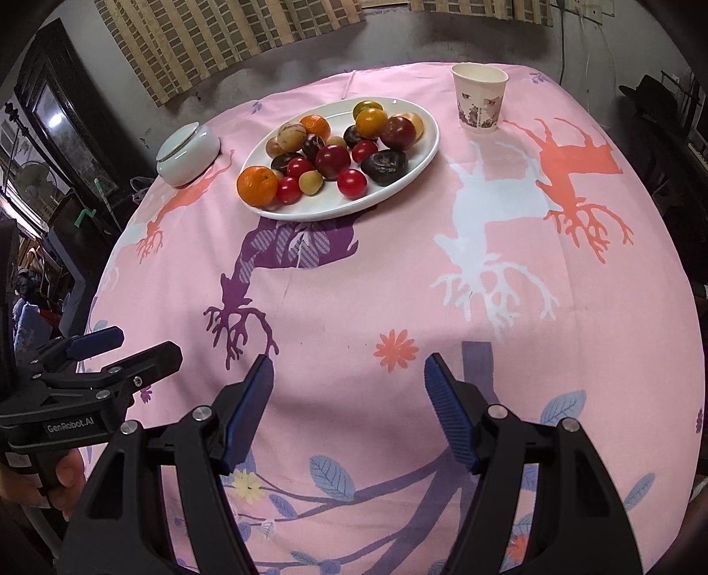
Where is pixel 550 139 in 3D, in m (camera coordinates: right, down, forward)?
(0.253, -0.191, 0.237)

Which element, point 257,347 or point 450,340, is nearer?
point 450,340

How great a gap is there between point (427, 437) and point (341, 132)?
1.246 feet

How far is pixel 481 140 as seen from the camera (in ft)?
0.89

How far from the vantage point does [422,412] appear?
17.4cm

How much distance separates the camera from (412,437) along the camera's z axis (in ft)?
0.55

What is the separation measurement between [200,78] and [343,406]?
1186 mm

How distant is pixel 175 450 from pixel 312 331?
173 millimetres

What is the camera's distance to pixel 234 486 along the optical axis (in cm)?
17.6

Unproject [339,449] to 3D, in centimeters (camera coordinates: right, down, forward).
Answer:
(-0.8, 11.8, 17.7)

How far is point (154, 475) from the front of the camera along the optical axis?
0.176 ft

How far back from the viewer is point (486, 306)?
0.19 m

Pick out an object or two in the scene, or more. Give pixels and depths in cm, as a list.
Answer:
- paper cup [478, 97]: 23.1 cm

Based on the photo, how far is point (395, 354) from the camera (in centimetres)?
19.9

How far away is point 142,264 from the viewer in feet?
1.15

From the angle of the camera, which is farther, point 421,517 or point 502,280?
point 502,280

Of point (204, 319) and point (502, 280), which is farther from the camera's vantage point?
point (204, 319)

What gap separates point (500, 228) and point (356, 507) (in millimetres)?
260
